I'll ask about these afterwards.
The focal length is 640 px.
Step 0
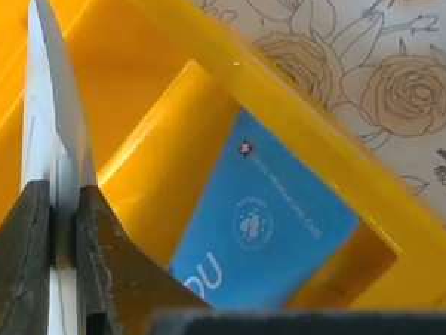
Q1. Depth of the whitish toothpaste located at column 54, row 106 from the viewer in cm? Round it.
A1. 13 centimeters

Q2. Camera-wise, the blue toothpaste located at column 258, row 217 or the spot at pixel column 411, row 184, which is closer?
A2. the blue toothpaste located at column 258, row 217

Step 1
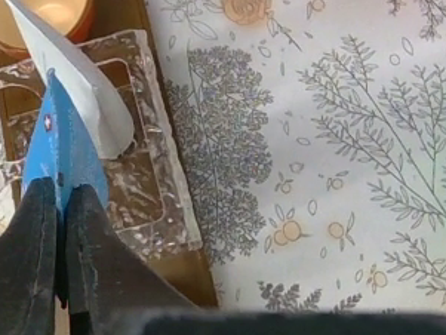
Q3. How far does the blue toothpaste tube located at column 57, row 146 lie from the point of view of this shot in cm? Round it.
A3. 12 centimeters

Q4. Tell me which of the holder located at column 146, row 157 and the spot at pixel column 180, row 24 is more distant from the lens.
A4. the spot at pixel column 180, row 24

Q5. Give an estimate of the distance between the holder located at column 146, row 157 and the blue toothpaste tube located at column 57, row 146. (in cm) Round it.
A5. 16 centimeters

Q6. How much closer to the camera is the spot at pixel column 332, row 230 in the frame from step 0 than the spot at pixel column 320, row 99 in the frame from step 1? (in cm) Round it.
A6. 24 centimeters

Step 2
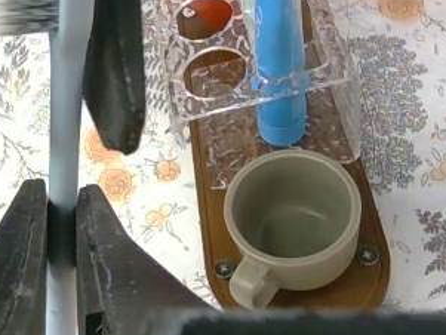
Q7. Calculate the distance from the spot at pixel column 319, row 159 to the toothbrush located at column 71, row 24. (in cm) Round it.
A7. 27 centimeters

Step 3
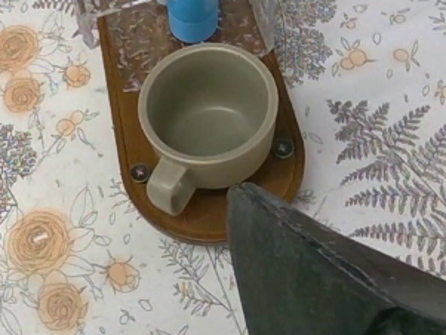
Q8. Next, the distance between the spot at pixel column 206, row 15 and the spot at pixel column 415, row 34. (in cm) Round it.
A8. 13 centimeters

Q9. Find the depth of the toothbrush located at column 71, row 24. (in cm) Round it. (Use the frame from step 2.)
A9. 10 centimeters

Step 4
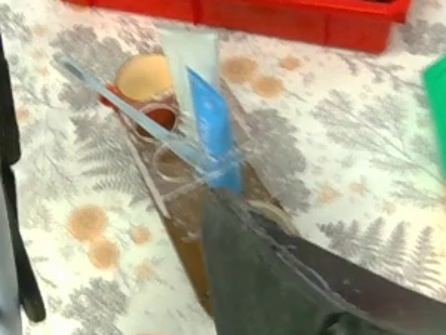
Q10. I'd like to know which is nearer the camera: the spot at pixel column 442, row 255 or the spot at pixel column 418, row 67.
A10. the spot at pixel column 442, row 255

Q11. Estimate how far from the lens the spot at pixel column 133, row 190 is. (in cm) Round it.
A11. 64 centimeters

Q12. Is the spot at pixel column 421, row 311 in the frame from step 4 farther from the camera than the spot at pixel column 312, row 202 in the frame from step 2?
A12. no

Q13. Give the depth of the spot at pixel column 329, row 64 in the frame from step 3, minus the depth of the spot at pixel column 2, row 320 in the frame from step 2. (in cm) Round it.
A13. 34 centimeters

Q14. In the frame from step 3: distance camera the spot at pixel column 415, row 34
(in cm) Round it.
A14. 42 centimeters

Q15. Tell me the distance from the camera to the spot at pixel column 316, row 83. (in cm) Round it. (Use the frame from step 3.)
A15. 41 centimeters

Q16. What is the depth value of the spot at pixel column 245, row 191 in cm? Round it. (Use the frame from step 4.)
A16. 59 centimeters

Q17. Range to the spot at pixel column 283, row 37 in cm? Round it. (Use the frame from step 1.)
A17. 41 centimeters

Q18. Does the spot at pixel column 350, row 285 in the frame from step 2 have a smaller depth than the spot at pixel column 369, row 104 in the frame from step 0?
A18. no

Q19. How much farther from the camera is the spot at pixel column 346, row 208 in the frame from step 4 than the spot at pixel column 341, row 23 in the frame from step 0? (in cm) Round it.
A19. 39 centimeters

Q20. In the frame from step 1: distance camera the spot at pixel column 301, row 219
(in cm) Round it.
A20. 39 centimeters

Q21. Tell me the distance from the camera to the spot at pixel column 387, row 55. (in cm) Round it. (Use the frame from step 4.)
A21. 71 centimeters

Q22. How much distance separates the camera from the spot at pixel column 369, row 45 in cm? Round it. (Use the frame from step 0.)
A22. 22 centimeters

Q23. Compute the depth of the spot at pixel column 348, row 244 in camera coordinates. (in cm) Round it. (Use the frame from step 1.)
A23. 39 centimeters

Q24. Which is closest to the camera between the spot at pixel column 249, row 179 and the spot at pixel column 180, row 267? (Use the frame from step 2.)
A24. the spot at pixel column 249, row 179

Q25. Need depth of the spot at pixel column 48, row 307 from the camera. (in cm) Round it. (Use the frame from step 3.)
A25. 36 centimeters

